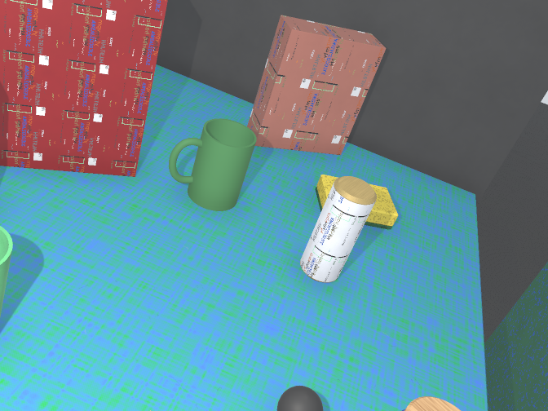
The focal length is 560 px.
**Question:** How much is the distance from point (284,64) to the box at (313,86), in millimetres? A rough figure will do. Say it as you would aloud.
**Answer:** Sixty-six millimetres

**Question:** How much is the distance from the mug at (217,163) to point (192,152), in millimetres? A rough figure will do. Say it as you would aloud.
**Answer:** One hundred fifty-eight millimetres

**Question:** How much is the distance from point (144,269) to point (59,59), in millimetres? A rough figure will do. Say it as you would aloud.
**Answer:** Two hundred sixty millimetres

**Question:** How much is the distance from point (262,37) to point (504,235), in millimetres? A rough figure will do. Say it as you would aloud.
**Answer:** Two thousand sixty-eight millimetres

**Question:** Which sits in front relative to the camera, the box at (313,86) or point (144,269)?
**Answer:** Point (144,269)

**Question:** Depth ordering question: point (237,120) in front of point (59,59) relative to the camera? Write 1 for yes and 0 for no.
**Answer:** 0

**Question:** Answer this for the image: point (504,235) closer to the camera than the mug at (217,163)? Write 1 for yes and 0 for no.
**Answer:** 0

